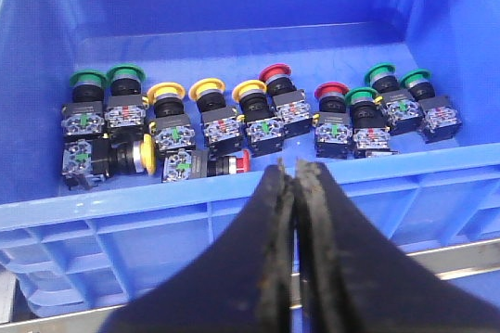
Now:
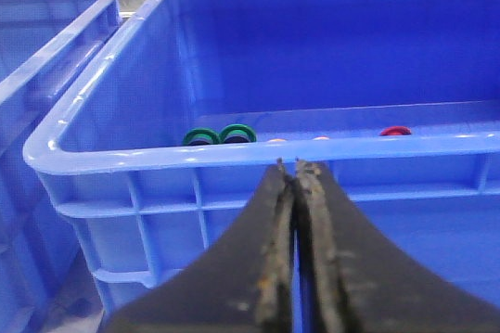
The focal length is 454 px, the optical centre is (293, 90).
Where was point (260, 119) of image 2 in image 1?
[147, 45]
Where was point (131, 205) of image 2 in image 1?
[32, 237]
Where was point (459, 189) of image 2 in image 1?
hidden
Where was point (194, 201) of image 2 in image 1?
[90, 228]
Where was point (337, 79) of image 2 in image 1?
[224, 5]
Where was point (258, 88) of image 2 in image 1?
[144, 13]
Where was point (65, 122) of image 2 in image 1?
out of view
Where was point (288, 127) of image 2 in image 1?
[177, 54]
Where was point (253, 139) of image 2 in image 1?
[143, 78]
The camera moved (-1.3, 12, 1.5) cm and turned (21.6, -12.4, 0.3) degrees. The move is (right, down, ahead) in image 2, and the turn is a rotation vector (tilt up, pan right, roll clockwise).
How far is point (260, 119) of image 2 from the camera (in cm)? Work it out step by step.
Same point in image 1: (147, 45)
Lens distortion: small
With the camera's turn undone = (147, 45) rotated by (-21.6, 12.4, -0.3) degrees = (248, 219)
Shift in y = 219 - 119 = 100 px
Pixels from centre = 219 - 90 = 129 px
Depth = (focal length * move down - pixels from centre * move ahead) / shift = (454 * 12 - 129 * 1.5) / 100 = (5448 - 193.5) / 100 = 5254.5 / 100 = 52.5 cm
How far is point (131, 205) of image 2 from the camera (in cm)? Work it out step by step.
Same point in image 1: (32, 237)
Lens distortion: small
With the camera's turn undone = (32, 237) rotated by (-21.6, 12.4, -0.3) degrees = (112, 436)
Shift in y = 436 - 205 = 231 px
Pixels from centre = 436 - 90 = 346 px
Depth = (focal length * move down - pixels from centre * move ahead) / shift = (454 * 12 - 346 * 1.5) / 231 = (5448 - 519) / 231 = 4929 / 231 = 21.3 cm
